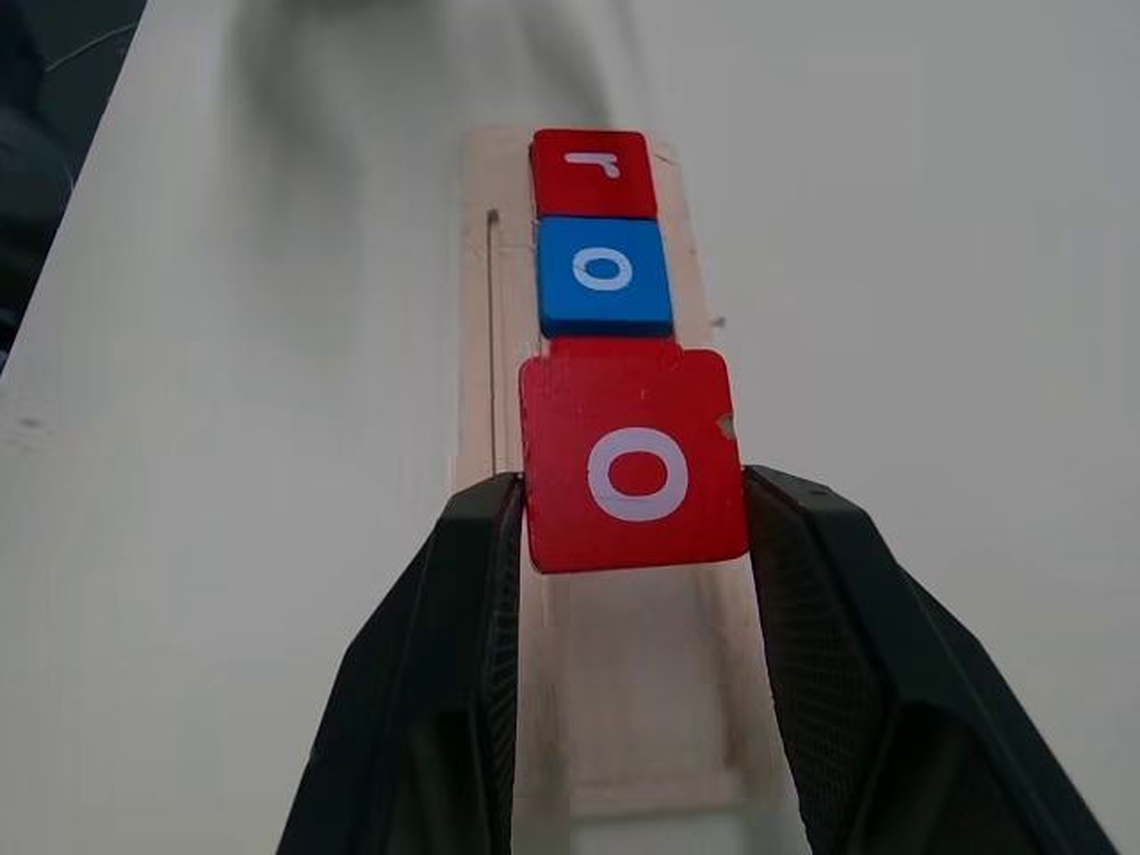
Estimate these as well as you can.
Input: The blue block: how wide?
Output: 3.1 centimeters
